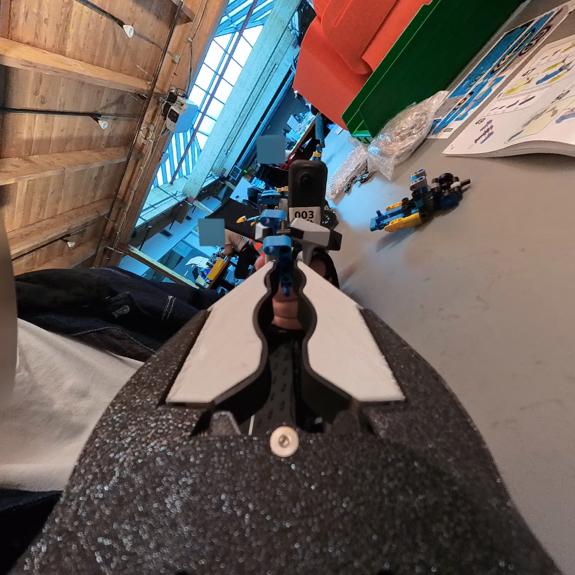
which one closer to camera, the spot at pixel column 227, row 276 or the spot at pixel column 194, row 549?
=> the spot at pixel column 194, row 549
which one closer to camera, the spot at pixel column 549, row 479 or the spot at pixel column 145, row 70?
=> the spot at pixel column 549, row 479
which one closer to camera, the spot at pixel column 95, row 123 or the spot at pixel column 252, row 375?
=> the spot at pixel column 252, row 375
Give me the depth of the spot at pixel column 508, row 175. No need to be exact.
=> 21 cm
How far is it from the spot at pixel column 95, row 123 over to the spot at pixel column 145, row 70? No need to be exact.
=> 118 cm
Estimate the real-world distance between the spot at pixel column 194, row 549 and the spot at pixel column 508, row 175. No need to be exact.
=> 30 cm
